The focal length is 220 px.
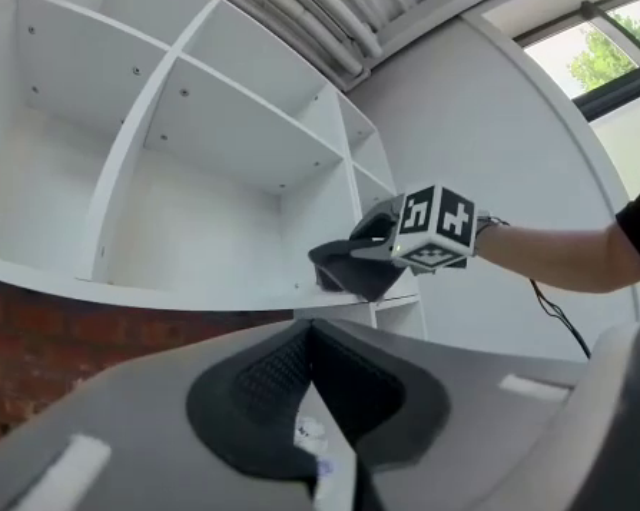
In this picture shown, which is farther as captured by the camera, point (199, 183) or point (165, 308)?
point (199, 183)

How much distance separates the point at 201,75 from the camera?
22.6 centimetres

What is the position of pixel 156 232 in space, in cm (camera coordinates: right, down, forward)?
(-31.7, -3.4, 35.9)

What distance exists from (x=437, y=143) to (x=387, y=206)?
36.49 inches

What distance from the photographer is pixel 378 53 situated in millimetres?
923

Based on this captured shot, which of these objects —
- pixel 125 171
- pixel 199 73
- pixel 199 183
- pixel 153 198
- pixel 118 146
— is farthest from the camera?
pixel 199 183

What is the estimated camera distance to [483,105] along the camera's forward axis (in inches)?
30.43

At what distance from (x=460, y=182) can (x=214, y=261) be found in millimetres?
1033

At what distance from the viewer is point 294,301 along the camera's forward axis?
270 millimetres

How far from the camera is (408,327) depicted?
0.613 metres

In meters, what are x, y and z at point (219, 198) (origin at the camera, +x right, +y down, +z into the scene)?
(-0.241, -0.132, 0.474)

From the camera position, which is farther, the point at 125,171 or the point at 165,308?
the point at 125,171

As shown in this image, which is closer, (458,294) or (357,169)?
(357,169)

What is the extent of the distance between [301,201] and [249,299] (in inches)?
15.15

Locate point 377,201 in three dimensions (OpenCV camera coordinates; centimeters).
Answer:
(19.8, -18.3, 71.3)

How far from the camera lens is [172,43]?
32.8 cm

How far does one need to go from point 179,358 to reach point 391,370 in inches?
2.95

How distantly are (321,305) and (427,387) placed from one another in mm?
250

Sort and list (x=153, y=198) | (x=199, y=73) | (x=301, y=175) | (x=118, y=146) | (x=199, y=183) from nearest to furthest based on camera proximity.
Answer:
(x=118, y=146), (x=199, y=73), (x=153, y=198), (x=199, y=183), (x=301, y=175)

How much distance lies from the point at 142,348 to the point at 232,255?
27.6 centimetres

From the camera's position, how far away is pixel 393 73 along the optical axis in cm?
112.5

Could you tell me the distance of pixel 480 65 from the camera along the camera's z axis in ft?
2.464

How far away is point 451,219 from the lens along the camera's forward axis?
207mm
